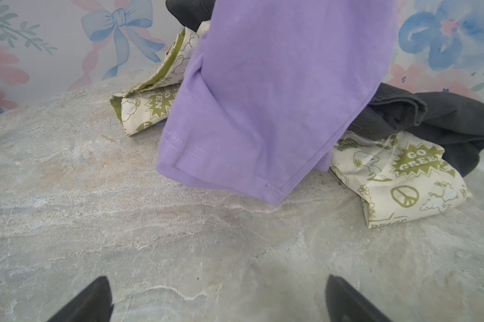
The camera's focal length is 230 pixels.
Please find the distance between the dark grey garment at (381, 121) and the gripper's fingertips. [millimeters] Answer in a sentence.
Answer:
The gap from the gripper tips to the dark grey garment at (381, 121) is around 328 millimetres.
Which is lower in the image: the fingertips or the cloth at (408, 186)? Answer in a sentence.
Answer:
In the image, the fingertips appear lower than the cloth at (408, 186).
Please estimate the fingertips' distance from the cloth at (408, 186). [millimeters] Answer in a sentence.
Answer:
The cloth at (408, 186) sits 317 millimetres from the gripper's fingertips.
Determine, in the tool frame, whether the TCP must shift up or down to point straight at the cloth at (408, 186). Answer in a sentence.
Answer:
For pointing at the cloth at (408, 186), the required vertical shift in the gripper's own frame is down.
